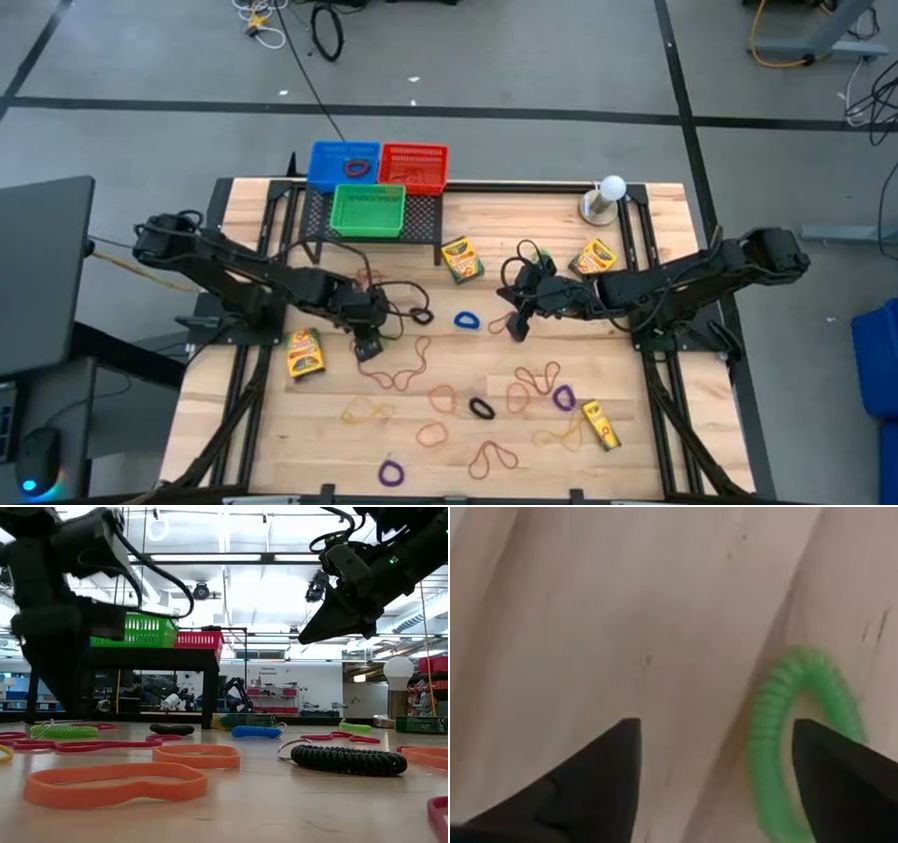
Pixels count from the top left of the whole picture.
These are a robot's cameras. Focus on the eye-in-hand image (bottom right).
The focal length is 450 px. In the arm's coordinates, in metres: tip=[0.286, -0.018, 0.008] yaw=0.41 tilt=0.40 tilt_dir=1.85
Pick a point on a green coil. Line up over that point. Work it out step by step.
Green coil: at (767, 743)
Going straight down, the gripper lands at: (710, 734)
Offset right in the image ~ 0.017 m
Offset up in the image ~ -0.004 m
Image right, in the arm's axes = (cos(yaw), sin(yaw)) = (cos(0.41), sin(0.41)) = (0.917, 0.399)
Image up, in the arm's axes = (-sin(yaw), cos(yaw)) = (-0.399, 0.917)
Move = offset right * image right + offset up * image up = 0.017 * (0.917, 0.399) + (-0.004) * (-0.399, 0.917) = (0.017, 0.003) m
Target = tip + move = (0.286, -0.018) + (0.017, 0.003) = (0.303, -0.015) m
Length of the move = sqrt(0.017**2 + 0.003**2) = 0.017 m
Lined up before the move (within 0.02 m)? 0.017 < 0.02, so yes
